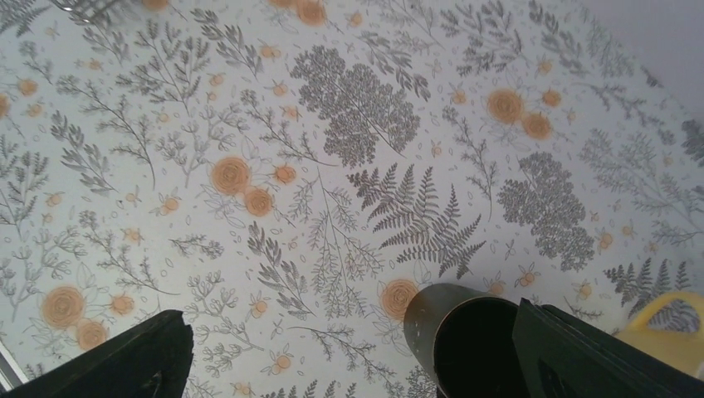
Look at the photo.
If I'm facing the camera, should I look to my left or right of the dark green mug at pixel <453, 344> to find the pale yellow mug at pixel <676, 347>?
left
Suppose the pale yellow mug at pixel <676, 347> stays put and the dark green mug at pixel <453, 344> gets nudged away from it. Seen from the camera, does the dark green mug at pixel <453, 344> slide right or left?
left
